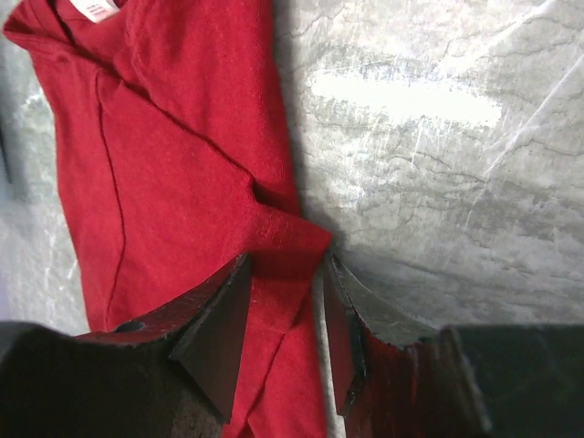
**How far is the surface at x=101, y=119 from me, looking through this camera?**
approx. 0.218 m

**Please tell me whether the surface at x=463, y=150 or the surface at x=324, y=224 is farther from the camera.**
the surface at x=324, y=224

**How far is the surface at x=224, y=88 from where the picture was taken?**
approx. 0.158 m

